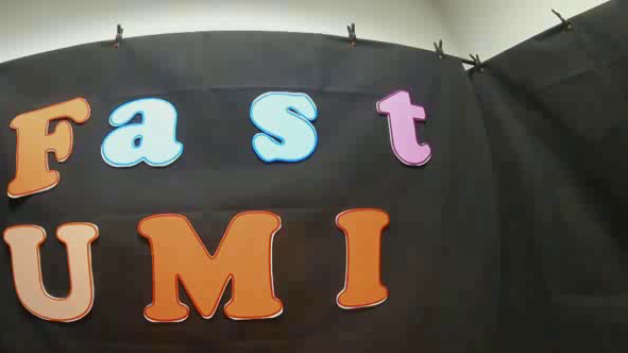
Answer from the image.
- Is the spot at pixel column 150, row 96 nearer to the camera than the spot at pixel column 274, row 24, or the other way round? Answer in a sentence.
- Of the spot at pixel column 274, row 24 and the spot at pixel column 150, row 96, the camera is closer to the spot at pixel column 150, row 96.
- How far is the spot at pixel column 338, row 139 from where the picture was taken in inches? Answer in a sentence.
- The depth at the spot at pixel column 338, row 139 is 42.8 inches.
- Work out how far the spot at pixel column 150, row 348 is from the camera's viewpoint. Give it in inches. Answer in a sentence.
- The distance from the camera to the spot at pixel column 150, row 348 comes out to 28.6 inches.
